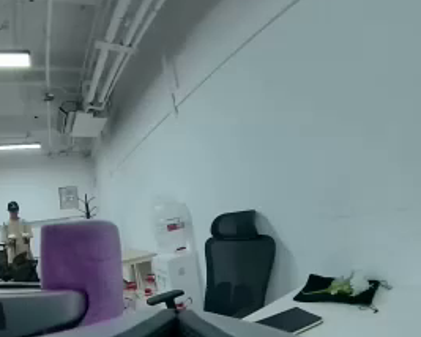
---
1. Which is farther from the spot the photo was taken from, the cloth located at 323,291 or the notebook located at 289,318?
cloth
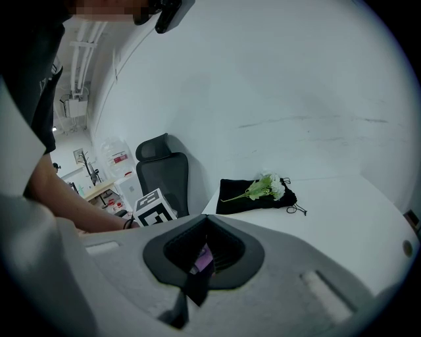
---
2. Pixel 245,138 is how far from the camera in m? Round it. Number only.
0.5
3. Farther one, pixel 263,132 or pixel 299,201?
pixel 263,132
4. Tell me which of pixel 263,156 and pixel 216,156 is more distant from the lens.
pixel 216,156
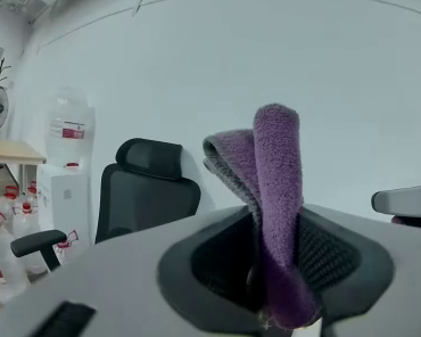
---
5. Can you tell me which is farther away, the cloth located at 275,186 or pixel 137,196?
pixel 137,196
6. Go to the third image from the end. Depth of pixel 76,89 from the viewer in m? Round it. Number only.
3.3
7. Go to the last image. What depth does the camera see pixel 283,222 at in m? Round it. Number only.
0.1
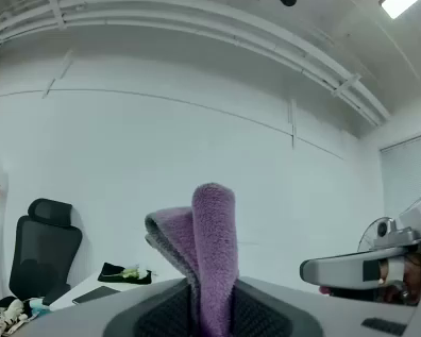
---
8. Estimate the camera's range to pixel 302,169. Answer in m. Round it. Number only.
1.5
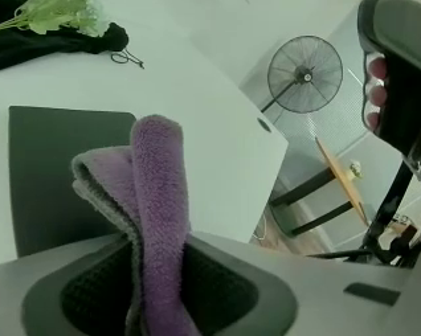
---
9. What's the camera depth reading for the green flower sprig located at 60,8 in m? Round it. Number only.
0.2
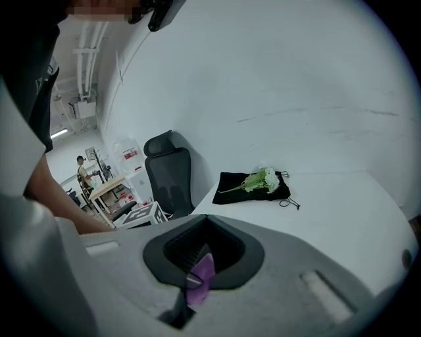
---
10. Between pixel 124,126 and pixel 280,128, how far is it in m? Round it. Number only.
1.8
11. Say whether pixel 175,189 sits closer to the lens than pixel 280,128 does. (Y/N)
N
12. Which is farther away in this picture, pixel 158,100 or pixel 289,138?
pixel 158,100
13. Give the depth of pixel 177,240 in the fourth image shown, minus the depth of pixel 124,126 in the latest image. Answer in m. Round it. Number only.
-1.1
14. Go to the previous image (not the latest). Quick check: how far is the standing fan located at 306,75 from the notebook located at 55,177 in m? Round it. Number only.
2.3
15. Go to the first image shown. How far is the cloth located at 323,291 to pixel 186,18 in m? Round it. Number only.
2.2
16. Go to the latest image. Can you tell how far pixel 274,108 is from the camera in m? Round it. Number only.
0.4
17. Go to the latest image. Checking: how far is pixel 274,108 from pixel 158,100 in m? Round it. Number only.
0.8
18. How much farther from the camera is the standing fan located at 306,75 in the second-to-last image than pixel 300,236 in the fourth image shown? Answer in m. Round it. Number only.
0.6
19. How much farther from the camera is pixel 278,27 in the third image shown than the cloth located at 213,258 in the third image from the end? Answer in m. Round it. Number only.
0.6
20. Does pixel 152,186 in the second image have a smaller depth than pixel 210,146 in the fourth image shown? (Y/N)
Y
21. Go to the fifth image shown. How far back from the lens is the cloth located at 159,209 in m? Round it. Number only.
0.1
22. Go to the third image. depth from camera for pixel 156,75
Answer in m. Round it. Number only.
0.9
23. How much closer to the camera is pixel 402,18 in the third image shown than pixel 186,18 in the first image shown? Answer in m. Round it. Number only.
1.6
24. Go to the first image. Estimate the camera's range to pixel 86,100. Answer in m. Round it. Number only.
2.8
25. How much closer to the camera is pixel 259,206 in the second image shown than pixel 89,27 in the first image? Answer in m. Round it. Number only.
2.2
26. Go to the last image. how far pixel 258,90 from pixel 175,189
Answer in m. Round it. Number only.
0.8
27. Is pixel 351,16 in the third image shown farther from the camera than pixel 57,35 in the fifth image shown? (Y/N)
Y
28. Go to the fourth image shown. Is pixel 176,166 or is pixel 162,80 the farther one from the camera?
pixel 162,80
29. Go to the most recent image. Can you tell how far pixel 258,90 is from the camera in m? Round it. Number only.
0.3
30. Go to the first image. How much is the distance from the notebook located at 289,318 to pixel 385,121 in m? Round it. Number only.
0.8
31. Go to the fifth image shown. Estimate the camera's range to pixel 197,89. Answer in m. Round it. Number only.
0.5
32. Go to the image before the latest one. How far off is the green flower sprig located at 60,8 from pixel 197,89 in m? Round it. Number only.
0.4
